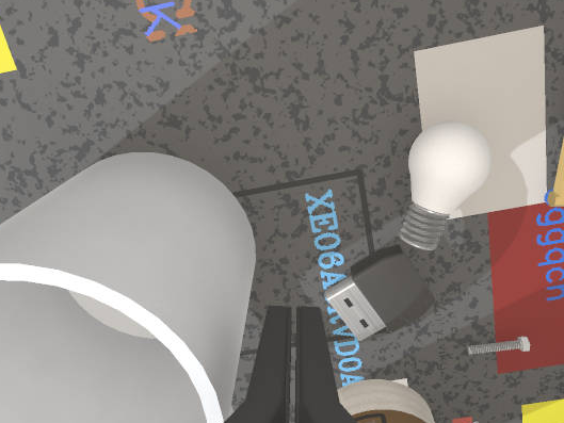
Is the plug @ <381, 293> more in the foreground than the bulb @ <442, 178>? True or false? false
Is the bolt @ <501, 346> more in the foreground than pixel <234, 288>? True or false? false
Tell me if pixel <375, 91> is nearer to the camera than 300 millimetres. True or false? true
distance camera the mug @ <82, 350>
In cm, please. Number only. 15.1
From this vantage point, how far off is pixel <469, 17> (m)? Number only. 0.133
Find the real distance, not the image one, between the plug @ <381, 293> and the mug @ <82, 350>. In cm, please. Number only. 9.5
